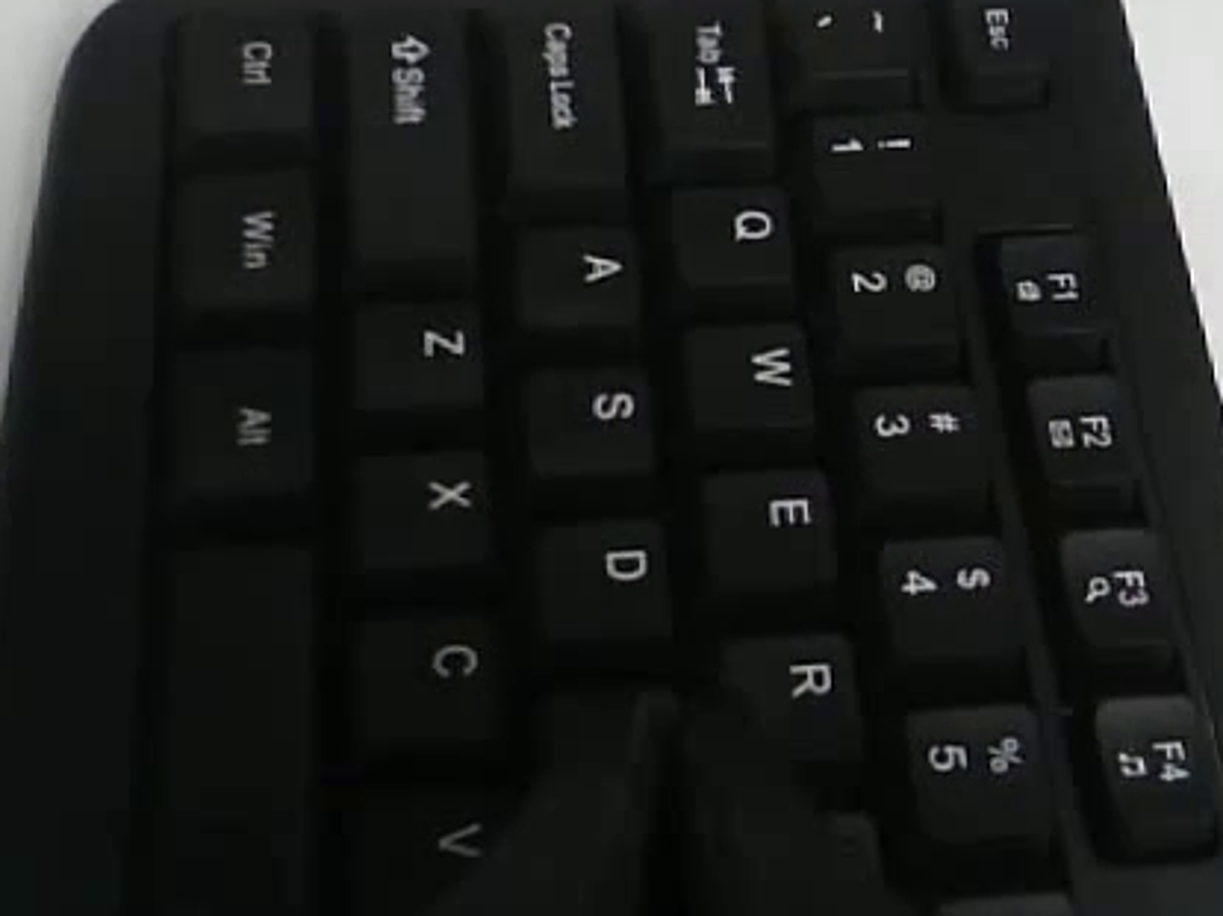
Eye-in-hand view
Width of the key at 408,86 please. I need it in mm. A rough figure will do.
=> 15 mm.
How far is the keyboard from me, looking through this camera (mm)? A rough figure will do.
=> 169 mm.
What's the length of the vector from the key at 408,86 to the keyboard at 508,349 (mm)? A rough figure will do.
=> 37 mm.
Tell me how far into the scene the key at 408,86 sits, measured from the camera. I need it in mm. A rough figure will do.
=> 179 mm.
